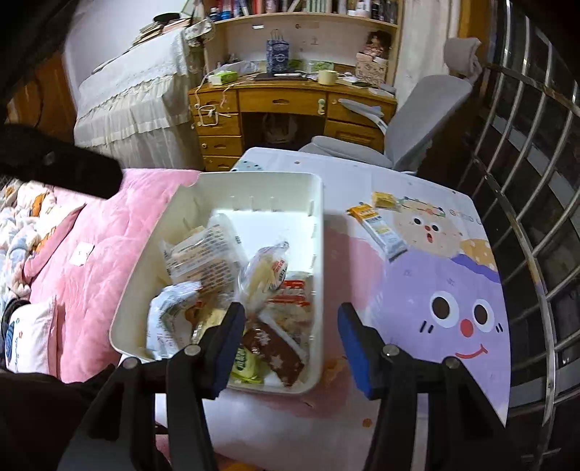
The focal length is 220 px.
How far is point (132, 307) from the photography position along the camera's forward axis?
23.1cm

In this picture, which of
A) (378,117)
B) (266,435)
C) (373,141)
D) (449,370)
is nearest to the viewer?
(449,370)

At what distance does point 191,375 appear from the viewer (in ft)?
0.205

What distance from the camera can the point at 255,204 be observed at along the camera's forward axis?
40.7 cm

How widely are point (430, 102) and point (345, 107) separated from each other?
0.501 metres

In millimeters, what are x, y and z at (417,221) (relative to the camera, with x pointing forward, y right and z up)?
(411, 264, 58)

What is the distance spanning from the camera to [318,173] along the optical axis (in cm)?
50.1

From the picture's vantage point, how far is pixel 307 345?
247 millimetres

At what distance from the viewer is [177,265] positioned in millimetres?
257

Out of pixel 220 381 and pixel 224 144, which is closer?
pixel 220 381

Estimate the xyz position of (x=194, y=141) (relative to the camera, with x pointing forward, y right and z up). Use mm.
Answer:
(1330, -685, 766)

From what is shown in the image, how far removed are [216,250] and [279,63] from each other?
1.436 m

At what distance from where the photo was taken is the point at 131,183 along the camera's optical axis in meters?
0.716

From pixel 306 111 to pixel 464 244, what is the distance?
3.273 feet

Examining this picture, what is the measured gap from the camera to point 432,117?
0.464 metres

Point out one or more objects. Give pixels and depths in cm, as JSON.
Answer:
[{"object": "desk", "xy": [447, 278], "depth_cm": 32.9}]

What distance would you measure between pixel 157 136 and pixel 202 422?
1627mm

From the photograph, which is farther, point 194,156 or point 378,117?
point 194,156
